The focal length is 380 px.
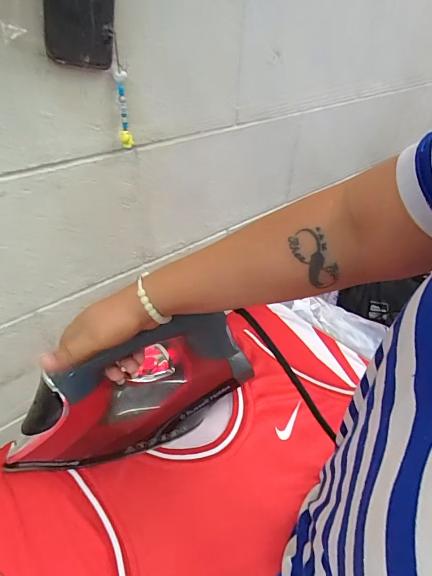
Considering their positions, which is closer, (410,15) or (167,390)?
(167,390)

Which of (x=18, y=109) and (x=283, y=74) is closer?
(x=18, y=109)

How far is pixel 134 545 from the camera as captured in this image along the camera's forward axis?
38.3 cm

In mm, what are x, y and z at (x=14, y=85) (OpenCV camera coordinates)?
(-221, -222, 416)

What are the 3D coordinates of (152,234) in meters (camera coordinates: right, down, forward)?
(-0.113, -0.095, 0.671)

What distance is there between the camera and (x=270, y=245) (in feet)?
1.101

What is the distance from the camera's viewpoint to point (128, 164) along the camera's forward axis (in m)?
0.568

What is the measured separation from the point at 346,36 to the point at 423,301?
807mm

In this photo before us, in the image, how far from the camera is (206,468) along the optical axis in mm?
444

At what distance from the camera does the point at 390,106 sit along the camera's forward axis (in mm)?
1100

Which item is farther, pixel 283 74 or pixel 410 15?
pixel 410 15

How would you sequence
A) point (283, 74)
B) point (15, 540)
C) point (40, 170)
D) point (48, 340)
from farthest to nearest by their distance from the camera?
point (283, 74), point (48, 340), point (40, 170), point (15, 540)

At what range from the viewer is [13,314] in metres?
0.557

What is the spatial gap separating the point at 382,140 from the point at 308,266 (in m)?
1.055

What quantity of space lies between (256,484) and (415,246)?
31.3cm

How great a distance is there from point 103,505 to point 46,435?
0.097 meters

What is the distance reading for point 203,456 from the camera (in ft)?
1.493

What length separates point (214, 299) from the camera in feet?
1.219

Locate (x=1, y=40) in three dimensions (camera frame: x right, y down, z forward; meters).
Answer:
(-0.218, -0.251, 0.384)

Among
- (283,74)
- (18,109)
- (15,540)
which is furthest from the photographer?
(283,74)

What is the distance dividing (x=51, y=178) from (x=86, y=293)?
205mm

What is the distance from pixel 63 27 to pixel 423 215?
0.418 meters

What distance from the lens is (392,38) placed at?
2.941 ft
